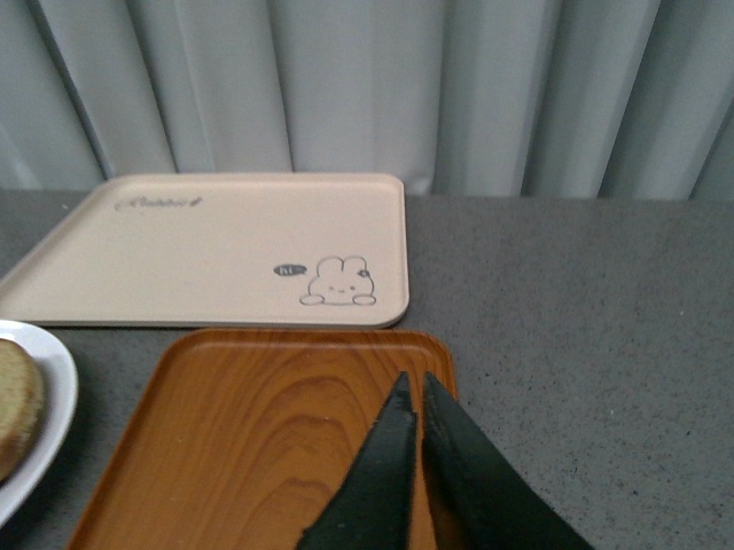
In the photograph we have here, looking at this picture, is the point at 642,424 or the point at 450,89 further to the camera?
the point at 450,89

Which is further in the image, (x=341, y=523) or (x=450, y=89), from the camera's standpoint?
(x=450, y=89)

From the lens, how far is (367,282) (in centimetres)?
43.7

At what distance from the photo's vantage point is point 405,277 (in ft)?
1.39

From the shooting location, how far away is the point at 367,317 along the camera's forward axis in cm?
39.8

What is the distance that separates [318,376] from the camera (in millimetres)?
349

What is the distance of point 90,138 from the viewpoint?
0.57m

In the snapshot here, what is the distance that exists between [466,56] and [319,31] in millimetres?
159

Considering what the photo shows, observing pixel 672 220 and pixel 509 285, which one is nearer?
pixel 509 285

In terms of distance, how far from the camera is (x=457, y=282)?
439 millimetres

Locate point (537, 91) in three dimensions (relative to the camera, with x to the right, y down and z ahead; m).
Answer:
(0.186, -0.208, 0.497)

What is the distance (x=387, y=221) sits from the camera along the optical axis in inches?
20.45

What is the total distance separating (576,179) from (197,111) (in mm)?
464

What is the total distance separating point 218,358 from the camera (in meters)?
0.37

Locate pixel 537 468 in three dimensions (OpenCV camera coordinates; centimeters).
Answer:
(10.9, 12.1, 29.2)

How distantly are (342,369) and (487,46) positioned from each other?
368 millimetres

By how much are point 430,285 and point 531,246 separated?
131 mm

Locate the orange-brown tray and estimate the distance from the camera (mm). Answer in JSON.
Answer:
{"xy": [254, 425], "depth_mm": 317}
